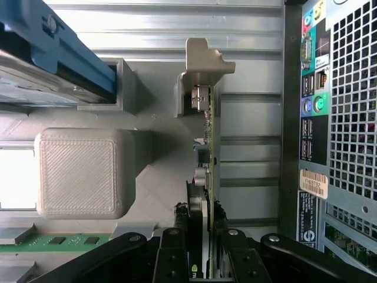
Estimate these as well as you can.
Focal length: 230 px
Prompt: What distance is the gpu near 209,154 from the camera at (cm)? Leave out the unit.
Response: 13.9

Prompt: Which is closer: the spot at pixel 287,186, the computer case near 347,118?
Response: computer case near 347,118

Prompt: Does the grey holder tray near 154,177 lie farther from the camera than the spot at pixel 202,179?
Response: Yes.

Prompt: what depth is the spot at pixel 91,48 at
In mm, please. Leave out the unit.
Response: 208

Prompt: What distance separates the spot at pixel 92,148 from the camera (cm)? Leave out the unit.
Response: 6.9

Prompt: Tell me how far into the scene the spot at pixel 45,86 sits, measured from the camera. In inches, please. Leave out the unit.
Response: 4.3

